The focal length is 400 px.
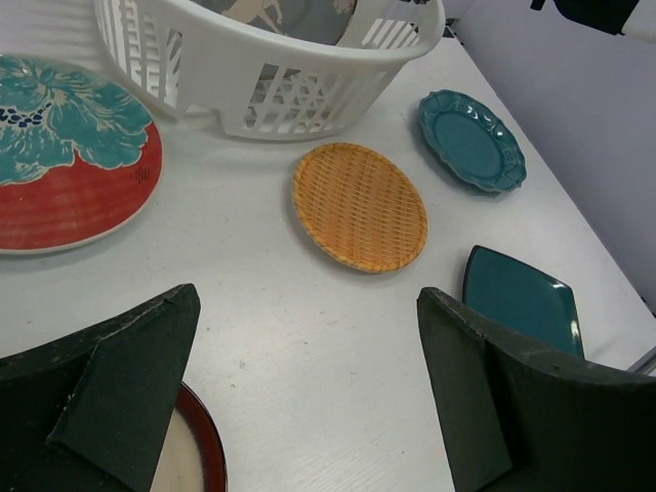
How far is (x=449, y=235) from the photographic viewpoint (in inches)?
21.51

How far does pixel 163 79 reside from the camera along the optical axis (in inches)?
15.90

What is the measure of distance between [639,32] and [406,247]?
277 mm

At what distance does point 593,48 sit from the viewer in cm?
68.1

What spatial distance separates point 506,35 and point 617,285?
52.4 centimetres

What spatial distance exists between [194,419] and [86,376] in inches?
10.36

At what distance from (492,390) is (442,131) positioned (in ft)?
2.017

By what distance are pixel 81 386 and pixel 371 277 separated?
0.398 metres

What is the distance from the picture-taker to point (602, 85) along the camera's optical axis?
26.80 inches

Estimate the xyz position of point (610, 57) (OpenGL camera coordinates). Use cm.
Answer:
(48.4, 32.0, -66.3)

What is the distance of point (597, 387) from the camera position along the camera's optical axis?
2.05 inches

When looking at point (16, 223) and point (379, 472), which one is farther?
point (379, 472)

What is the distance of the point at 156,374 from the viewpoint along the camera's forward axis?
0.377 ft

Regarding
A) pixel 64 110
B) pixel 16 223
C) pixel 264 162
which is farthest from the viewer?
pixel 264 162

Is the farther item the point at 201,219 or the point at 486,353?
the point at 201,219

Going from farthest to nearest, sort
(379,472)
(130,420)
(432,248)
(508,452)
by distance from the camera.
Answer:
(432,248)
(379,472)
(130,420)
(508,452)

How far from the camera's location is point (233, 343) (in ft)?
1.217

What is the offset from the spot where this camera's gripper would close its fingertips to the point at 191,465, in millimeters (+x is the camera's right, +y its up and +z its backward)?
(-95, -151, -161)

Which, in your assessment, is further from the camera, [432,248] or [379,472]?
[432,248]

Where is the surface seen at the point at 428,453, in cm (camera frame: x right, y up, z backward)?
(10.8, -20.2, -39.5)

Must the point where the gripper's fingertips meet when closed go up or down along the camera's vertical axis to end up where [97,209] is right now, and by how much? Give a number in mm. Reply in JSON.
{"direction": "up", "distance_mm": 53}

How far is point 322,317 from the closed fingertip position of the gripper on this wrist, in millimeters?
274

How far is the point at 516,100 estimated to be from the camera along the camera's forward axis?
811 millimetres

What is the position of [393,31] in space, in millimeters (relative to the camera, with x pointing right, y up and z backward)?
(101, 301, -551)

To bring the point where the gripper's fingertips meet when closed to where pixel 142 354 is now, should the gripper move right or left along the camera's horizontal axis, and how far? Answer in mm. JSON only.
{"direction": "left", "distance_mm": 42}

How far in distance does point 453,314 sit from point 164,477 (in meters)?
0.292

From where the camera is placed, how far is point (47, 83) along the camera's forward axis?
1.306 ft
